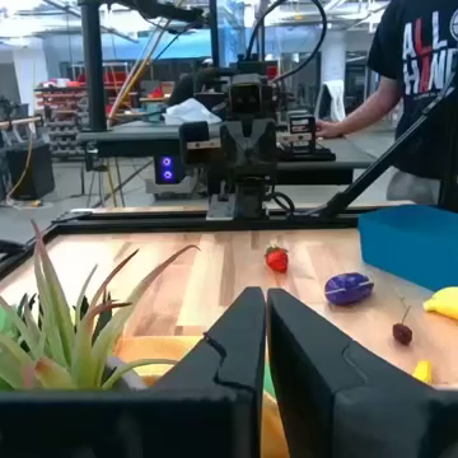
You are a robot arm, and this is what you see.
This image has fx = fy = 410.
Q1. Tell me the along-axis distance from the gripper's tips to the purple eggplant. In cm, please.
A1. 37.7 centimeters

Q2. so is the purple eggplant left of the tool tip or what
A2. No

